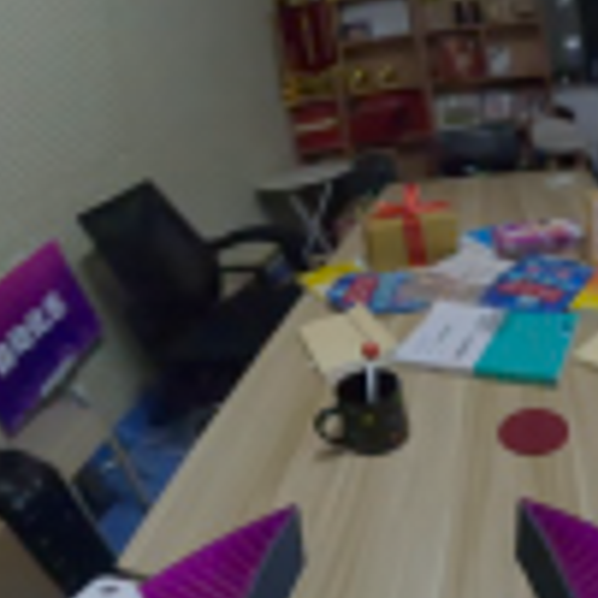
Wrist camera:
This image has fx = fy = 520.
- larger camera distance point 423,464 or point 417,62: Point 417,62
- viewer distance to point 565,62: 9.6 feet
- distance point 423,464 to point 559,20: 11.3 feet
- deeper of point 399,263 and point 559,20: Point 559,20
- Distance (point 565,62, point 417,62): 3.4 feet
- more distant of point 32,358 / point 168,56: Point 168,56
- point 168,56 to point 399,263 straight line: 6.3 feet
